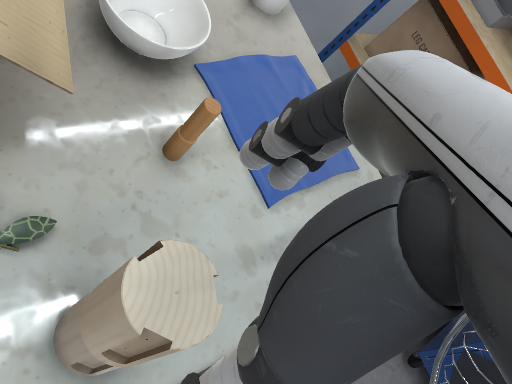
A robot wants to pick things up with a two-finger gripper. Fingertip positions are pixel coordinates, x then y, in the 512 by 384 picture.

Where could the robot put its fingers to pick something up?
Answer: [[184, 108], [213, 134]]

